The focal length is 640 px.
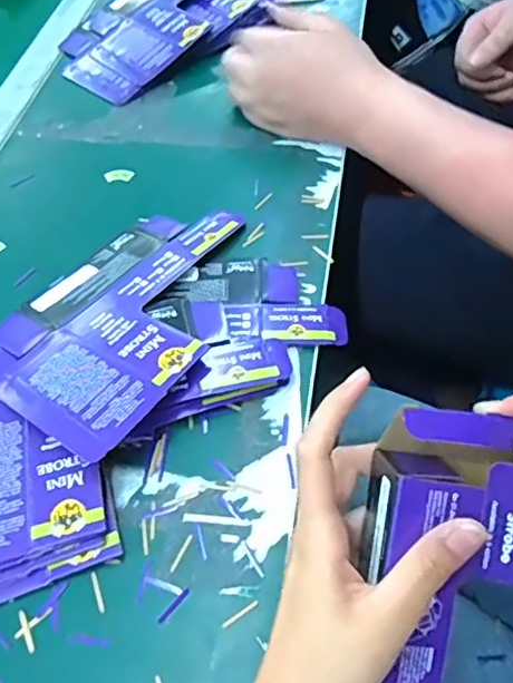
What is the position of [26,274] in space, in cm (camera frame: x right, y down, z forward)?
(-16.8, -4.9, 46.3)

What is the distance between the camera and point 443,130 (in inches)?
17.21

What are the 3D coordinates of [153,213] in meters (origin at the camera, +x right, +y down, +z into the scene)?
(-0.080, -0.100, 0.488)

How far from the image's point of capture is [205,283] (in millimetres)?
438

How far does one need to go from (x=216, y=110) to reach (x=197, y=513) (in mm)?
358

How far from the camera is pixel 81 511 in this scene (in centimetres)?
34.1

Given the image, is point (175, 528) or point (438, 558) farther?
point (175, 528)

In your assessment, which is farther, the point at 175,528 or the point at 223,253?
the point at 223,253

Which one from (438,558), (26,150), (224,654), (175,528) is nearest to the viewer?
(438,558)

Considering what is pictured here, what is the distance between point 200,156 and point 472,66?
0.971 ft

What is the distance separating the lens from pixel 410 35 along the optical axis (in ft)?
3.200

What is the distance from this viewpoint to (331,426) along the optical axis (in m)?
0.278

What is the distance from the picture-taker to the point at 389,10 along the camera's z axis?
3.152 feet

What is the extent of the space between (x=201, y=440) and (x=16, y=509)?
0.106m

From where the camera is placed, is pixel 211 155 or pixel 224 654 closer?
pixel 224 654

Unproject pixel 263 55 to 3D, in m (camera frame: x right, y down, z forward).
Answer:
(0.006, -0.232, 0.500)

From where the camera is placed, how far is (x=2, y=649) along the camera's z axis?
322 millimetres

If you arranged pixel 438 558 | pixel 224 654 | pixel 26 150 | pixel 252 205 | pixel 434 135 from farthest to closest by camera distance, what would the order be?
pixel 26 150
pixel 252 205
pixel 434 135
pixel 224 654
pixel 438 558

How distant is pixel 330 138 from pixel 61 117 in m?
0.244

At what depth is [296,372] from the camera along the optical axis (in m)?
0.400

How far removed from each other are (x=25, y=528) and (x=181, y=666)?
4.13 inches

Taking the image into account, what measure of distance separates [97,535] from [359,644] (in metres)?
0.145

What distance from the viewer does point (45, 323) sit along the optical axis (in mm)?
409
